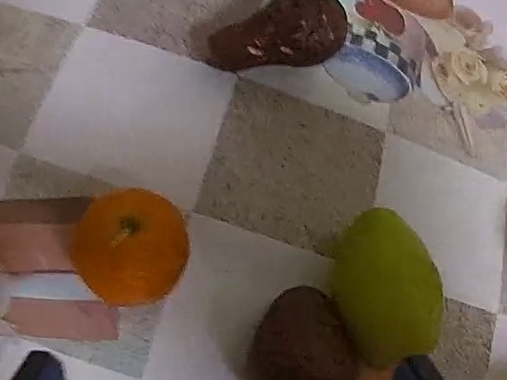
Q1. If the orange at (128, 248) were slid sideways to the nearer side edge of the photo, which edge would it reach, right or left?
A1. Left

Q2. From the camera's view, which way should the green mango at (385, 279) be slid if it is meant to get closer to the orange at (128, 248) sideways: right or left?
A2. Left

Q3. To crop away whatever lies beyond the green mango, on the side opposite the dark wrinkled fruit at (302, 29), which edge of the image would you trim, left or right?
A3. Right

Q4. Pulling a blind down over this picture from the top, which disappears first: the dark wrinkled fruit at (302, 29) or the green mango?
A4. The dark wrinkled fruit

